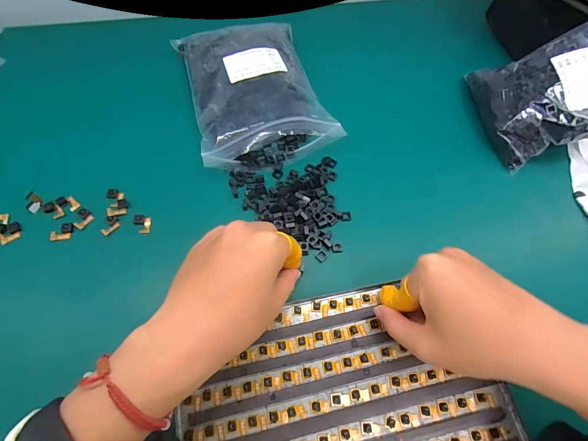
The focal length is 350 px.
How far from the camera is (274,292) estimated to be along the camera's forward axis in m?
0.239

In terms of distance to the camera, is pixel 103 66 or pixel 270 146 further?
pixel 103 66

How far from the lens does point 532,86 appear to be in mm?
352

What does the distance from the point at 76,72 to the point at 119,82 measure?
0.170ft

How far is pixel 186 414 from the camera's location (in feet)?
0.850

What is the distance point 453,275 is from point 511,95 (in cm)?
25.2

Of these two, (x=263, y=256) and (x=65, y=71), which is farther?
(x=65, y=71)

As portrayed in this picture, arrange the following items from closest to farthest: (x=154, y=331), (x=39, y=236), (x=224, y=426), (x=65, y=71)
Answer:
(x=154, y=331)
(x=224, y=426)
(x=39, y=236)
(x=65, y=71)

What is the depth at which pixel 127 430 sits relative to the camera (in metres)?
0.182

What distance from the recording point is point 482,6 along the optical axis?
481mm

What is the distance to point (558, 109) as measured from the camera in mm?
343

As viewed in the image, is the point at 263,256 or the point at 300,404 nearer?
the point at 263,256

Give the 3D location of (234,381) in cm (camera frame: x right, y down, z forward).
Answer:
(-4.6, 12.3, 26.9)

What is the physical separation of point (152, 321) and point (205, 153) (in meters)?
0.173

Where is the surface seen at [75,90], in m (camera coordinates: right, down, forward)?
(-0.291, -0.174, 0.469)

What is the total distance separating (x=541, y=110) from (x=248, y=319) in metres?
0.344

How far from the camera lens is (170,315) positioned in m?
0.212

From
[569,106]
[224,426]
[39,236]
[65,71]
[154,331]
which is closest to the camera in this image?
[154,331]

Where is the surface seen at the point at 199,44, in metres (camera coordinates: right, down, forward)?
(-0.103, -0.193, 0.384)

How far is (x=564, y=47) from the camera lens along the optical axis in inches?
14.21

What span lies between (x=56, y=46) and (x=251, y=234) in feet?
1.430

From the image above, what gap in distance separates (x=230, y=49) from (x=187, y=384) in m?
0.334

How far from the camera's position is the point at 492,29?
1.541ft
